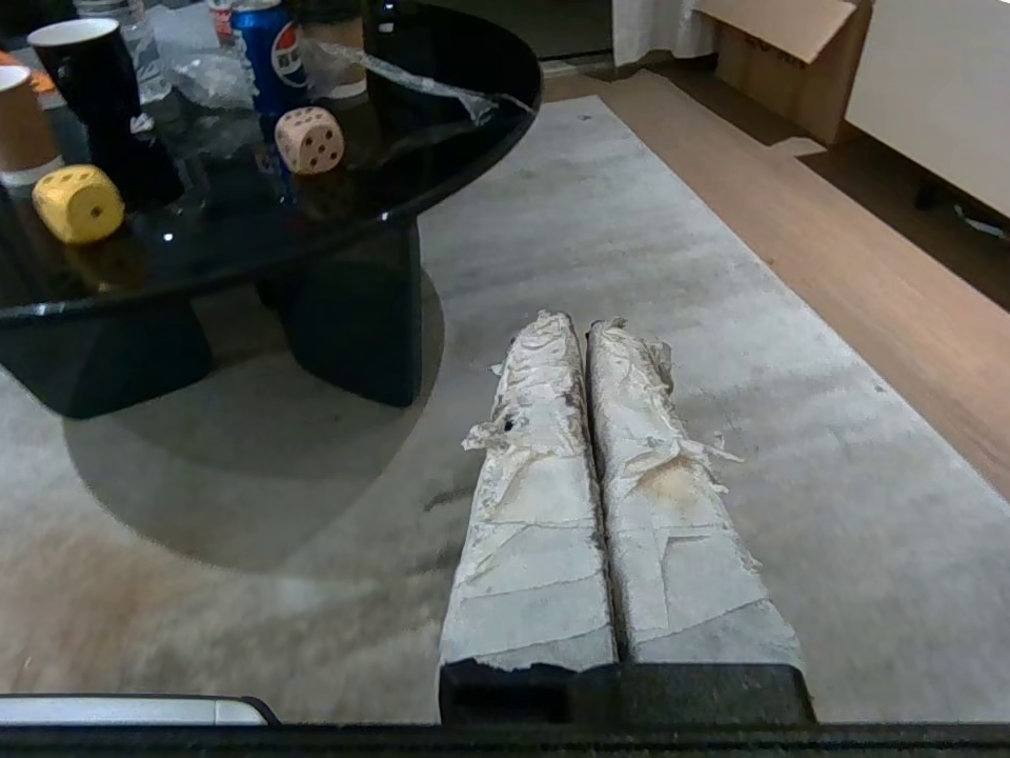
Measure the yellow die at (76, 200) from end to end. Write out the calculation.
Real size ~ 6.6 cm
Edge pixels: (61, 168), (96, 240)
Apparent size = sqrt((96 - 61)**2 + (240 - 168)**2) = 80 px
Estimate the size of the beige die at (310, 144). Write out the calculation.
Real size ~ 6.1 cm
Edge pixels: (299, 109), (320, 172)
Apparent size = sqrt((320 - 299)**2 + (172 - 109)**2) = 66 px
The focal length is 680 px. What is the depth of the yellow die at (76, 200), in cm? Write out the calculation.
Distance = focal length * real size / apparent size = 680 * 6.6 / 80 = 56.1 cm
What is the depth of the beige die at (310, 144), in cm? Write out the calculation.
Distance = focal length * real size / apparent size = 680 * 6.1 / 66 = 62.8 cm
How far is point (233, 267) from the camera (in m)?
0.561
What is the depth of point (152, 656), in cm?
76.8
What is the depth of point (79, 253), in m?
0.587
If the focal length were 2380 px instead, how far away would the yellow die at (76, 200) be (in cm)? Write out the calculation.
Distance = focal length * real size / apparent size = 2380 * 6.6 / 80 = 196.3 cm
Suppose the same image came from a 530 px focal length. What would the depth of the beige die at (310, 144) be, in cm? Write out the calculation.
Distance = focal length * real size / apparent size = 530 * 6.1 / 66 = 49.0 cm
